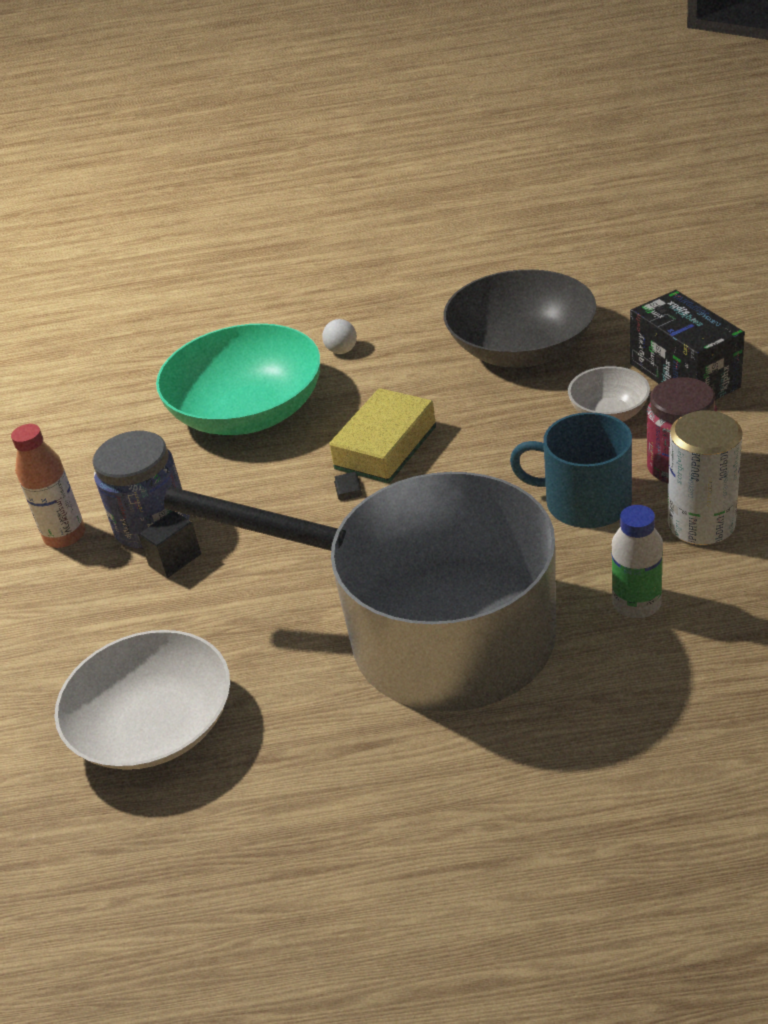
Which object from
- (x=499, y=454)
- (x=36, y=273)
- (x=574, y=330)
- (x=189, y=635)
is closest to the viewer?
(x=189, y=635)

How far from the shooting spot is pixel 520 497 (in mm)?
1178

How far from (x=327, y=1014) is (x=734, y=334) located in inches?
32.97

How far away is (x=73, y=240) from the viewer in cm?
191.8

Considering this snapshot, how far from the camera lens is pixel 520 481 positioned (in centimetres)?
136.3

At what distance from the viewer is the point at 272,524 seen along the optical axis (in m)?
1.169

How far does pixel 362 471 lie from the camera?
4.576 ft

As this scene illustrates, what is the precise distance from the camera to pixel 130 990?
0.966m

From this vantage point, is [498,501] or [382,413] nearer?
[498,501]

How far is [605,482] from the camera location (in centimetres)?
125.6

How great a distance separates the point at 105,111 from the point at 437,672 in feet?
5.125

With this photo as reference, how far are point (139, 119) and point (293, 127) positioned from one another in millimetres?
302

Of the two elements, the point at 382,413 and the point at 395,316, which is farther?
the point at 395,316

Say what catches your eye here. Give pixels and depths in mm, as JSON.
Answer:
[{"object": "plug", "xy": [347, 486], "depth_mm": 1377}, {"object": "ball", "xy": [339, 336], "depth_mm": 1563}]

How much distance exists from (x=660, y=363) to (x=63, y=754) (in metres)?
0.773

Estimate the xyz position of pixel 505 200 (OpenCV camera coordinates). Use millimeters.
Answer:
(176, -451, 1845)

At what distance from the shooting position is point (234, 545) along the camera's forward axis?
1.342 m

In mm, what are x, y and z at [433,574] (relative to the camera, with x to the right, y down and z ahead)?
(49, 62, 1265)
